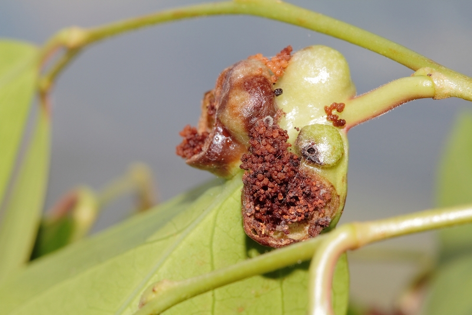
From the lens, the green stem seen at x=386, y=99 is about 5.7cm away.
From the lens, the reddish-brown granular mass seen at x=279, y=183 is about 5.8cm away.
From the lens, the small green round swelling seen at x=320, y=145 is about 5.7cm away.
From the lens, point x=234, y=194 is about 6.3cm away.
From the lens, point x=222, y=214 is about 6.4cm away.
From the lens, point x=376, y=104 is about 5.7cm away.
